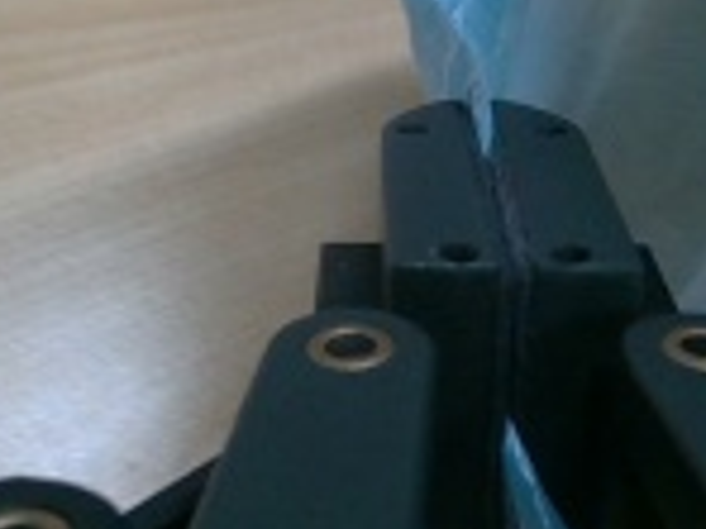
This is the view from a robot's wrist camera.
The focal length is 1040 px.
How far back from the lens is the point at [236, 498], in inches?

2.5 in.

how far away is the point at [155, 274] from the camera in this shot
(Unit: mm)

200 mm.

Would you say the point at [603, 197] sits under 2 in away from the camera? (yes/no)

No.

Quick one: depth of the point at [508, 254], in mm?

91 mm.

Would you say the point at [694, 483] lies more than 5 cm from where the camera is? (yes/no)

Yes.

